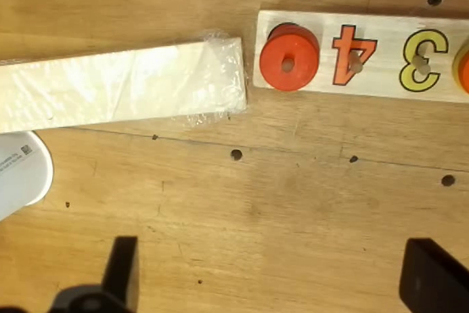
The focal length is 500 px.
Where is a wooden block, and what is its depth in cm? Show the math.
Position in the image: (407, 52)
Endpoints: (429, 100), (433, 18)
Size in the image = sqrt((433 - 429)**2 + (100 - 18)**2) = 82 px
Real size ~ 5.3 cm
Depth = focal length * real size / size in the image = 500 * 5.3 / 82 = 32.3 cm
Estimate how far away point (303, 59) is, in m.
0.306
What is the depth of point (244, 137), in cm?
39.6
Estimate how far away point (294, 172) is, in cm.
39.8
